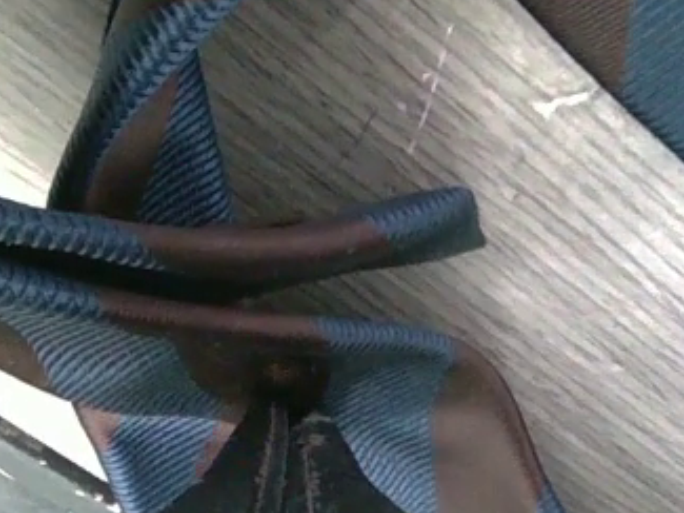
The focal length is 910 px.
Work out how far the surface at (586,377) is from the camera's viewpoint. Round it. Tell me briefly.

About 15 cm from the camera.

Along the viewing direction, how far away is the surface at (339,265)? Round it. Tell me briefly.

Maybe 13 cm.

How far are the surface at (112,289) and the surface at (478,129) from each other? Round it. Tell me briefly.

6 cm

I need to know: is the surface at (22,190) nearer the camera than the surface at (112,289) is?

No

